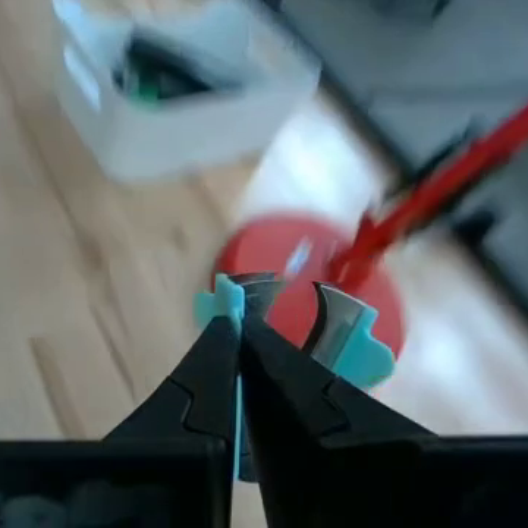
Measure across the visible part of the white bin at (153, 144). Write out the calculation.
Actual size ≈ 20.7 cm
Edge pixels: (56, 90), (313, 90)
Apparent size = 313 - 56 = 257 px
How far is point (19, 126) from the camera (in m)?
0.376
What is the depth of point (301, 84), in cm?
41.4
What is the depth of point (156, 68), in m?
0.408
